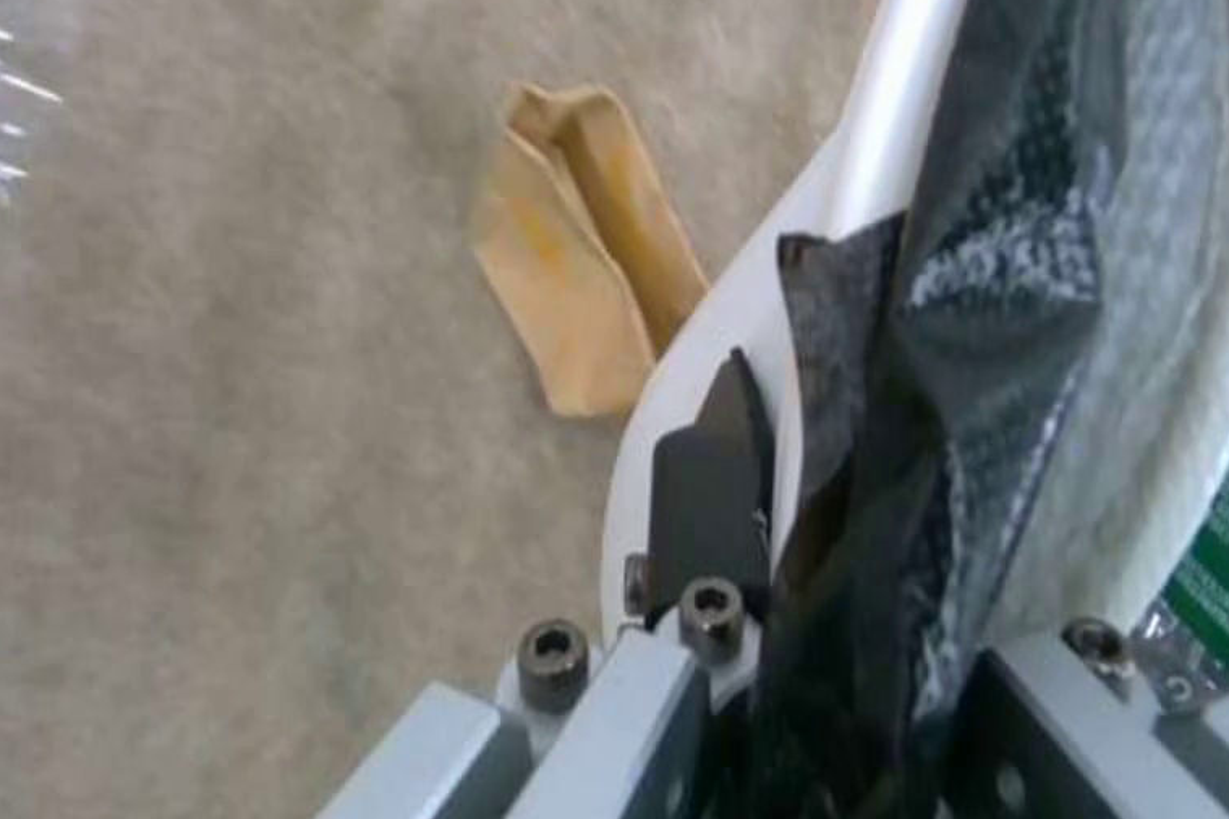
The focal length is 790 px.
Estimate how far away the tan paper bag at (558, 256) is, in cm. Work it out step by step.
Actual size ~ 12.5 cm
Edge pixels: (494, 288), (668, 202)
Size in pixels = sqrt((668 - 494)**2 + (288 - 202)**2) = 194 px
Depth = focal length * actual size / size in pixels = 790 * 12.5 / 194 = 50.9 cm
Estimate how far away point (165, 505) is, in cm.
42.5
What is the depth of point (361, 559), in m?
0.470
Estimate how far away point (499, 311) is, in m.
0.536
